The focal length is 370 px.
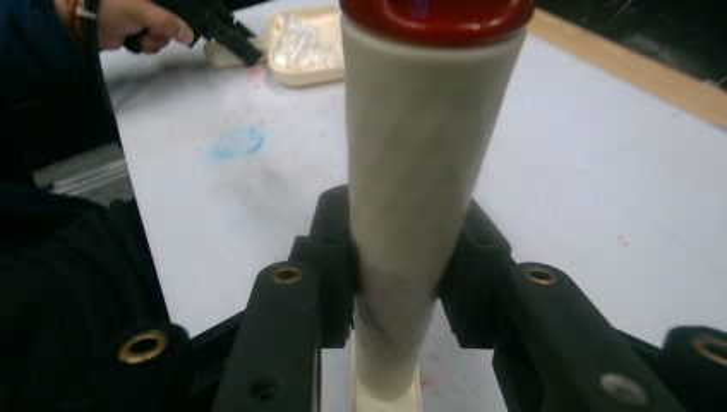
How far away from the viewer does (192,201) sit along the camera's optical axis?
1.075ft

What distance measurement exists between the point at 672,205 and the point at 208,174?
401mm

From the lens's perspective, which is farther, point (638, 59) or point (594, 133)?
point (638, 59)

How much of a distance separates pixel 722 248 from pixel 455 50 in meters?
0.34

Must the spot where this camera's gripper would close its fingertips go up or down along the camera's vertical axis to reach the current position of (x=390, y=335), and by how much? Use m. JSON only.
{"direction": "down", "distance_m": 0.027}

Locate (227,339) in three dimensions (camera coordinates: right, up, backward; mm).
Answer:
(-25, -25, -69)

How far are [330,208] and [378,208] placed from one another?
0.02 meters

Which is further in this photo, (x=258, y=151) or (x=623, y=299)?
(x=258, y=151)

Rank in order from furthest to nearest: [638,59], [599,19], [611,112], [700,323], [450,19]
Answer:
[599,19], [638,59], [611,112], [700,323], [450,19]

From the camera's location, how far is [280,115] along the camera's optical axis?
1.309 feet

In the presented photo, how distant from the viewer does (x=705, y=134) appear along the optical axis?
34.9cm

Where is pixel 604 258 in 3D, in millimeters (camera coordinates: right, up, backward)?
(178, -39, -273)

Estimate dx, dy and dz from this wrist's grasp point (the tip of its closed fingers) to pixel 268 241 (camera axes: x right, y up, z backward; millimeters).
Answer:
(-84, -22, -185)

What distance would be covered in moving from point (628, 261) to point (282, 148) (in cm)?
30.5

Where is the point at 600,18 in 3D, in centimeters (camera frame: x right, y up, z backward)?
(100.0, 78.8, -155.3)

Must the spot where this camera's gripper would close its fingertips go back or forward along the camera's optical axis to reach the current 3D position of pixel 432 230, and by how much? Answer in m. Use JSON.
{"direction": "back", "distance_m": 0.039}

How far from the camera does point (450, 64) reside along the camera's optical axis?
51 mm

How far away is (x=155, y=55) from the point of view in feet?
1.62

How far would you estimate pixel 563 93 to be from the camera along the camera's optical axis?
399mm

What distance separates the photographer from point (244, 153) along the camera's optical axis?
0.36 meters

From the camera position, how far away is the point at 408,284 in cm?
8.4

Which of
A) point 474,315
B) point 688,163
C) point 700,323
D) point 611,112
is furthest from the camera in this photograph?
point 611,112

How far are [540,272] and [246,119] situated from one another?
0.38m

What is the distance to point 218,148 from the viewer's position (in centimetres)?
37.1

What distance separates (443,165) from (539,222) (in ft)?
0.87

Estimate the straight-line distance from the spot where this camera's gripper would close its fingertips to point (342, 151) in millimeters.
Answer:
255
